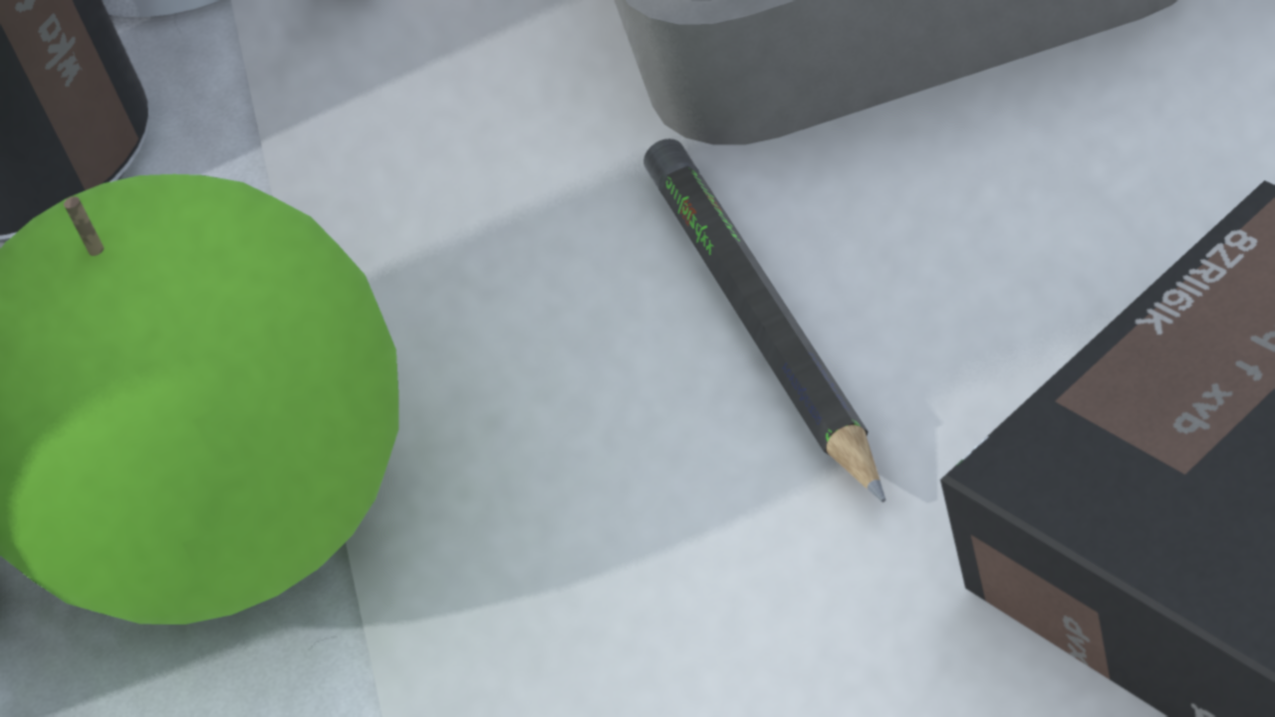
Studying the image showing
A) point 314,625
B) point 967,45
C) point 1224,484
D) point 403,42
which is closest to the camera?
point 1224,484

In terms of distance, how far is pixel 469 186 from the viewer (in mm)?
517

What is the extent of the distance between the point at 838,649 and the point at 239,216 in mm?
114

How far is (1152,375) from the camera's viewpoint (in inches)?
16.12

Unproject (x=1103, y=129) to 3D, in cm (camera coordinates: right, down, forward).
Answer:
(8.2, -4.0, 48.8)

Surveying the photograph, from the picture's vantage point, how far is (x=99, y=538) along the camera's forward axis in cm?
41.7

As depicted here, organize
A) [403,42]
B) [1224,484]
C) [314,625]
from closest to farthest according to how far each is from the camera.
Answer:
1. [1224,484]
2. [314,625]
3. [403,42]

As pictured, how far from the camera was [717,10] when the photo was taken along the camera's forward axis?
489 millimetres

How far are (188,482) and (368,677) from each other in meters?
0.050

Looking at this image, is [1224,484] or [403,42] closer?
[1224,484]

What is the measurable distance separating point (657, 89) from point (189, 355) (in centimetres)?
13.0

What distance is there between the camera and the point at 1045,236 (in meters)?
0.474

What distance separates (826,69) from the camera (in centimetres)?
49.8

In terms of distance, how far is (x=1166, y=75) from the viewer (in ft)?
1.622

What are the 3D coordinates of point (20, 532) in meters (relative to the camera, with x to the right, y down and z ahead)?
(-0.094, 0.027, 0.423)

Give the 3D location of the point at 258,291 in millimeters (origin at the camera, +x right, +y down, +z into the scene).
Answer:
(-57, -10, 419)

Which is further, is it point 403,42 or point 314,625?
point 403,42

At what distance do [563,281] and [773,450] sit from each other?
61mm

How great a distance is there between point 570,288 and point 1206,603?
0.152 m

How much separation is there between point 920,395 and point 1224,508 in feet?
0.250

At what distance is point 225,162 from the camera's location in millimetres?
541

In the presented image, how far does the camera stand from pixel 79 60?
522mm
